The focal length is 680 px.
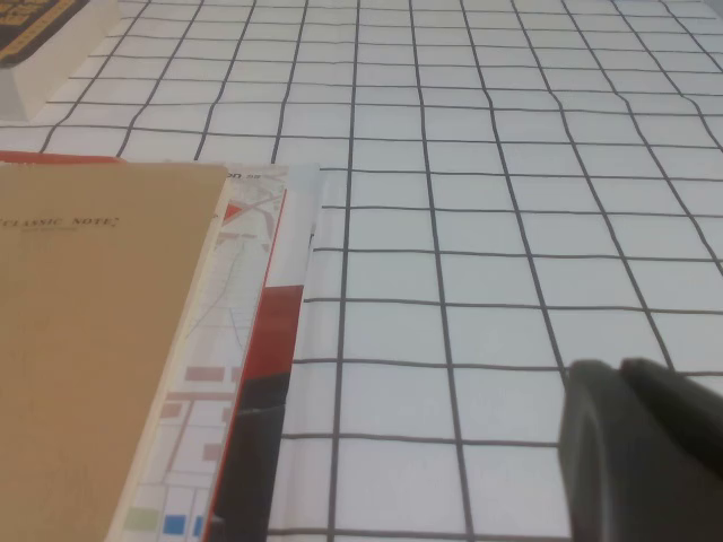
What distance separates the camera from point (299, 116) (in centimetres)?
45.7

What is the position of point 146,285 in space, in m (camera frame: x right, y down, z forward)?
(-0.088, 0.003, 0.291)

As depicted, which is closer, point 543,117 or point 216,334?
point 216,334

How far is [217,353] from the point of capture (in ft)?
0.889

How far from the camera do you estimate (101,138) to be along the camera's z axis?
0.430 meters

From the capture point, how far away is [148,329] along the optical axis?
0.272 metres

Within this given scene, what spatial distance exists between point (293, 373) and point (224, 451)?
0.191 feet

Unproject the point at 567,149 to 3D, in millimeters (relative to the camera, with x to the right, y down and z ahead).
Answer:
(136, -82, 433)

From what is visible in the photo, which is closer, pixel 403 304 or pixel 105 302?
pixel 105 302

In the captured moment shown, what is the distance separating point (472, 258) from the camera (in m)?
0.350

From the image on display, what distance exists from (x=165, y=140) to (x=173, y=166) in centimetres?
8.0

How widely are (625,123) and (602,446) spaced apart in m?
0.415

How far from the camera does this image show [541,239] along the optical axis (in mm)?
362

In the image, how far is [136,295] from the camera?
286mm

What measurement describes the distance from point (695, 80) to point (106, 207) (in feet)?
1.414

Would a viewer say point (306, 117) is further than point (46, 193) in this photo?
Yes

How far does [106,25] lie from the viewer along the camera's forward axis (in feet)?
1.811
